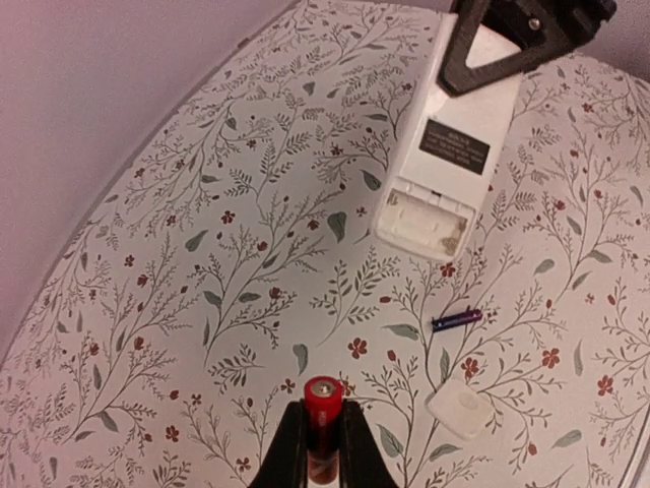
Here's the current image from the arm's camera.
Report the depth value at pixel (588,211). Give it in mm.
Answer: Around 284 mm.
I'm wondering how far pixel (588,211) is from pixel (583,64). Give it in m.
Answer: Straight line: 0.284 m.
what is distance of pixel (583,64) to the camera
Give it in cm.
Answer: Roughly 37.8 cm.
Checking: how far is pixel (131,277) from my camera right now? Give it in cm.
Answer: About 37.0 cm.
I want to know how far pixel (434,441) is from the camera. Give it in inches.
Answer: It's roughly 9.1 in from the lens.
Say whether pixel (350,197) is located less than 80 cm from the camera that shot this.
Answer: Yes.
